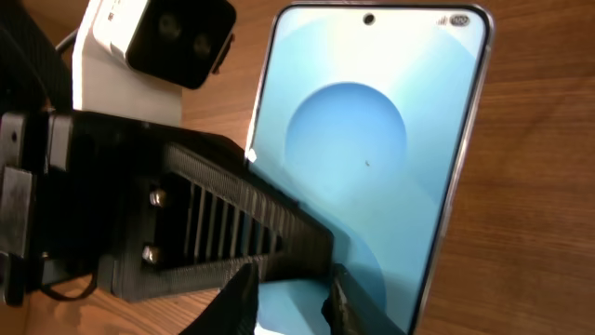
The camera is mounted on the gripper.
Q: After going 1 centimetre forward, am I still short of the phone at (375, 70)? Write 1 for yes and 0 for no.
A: 1
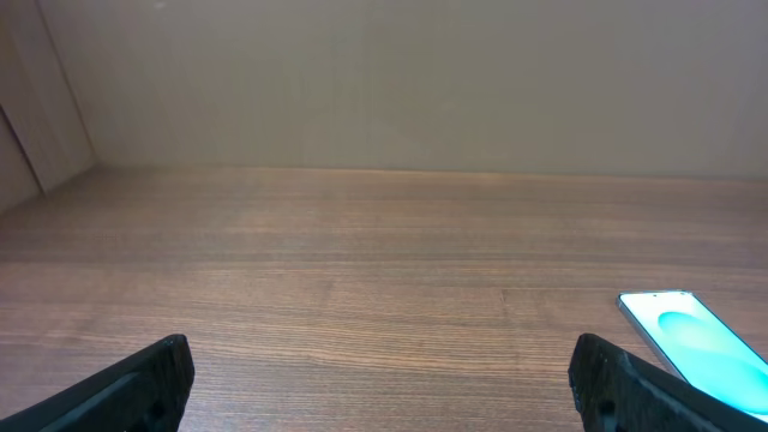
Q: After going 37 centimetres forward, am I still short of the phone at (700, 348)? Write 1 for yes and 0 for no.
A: 0
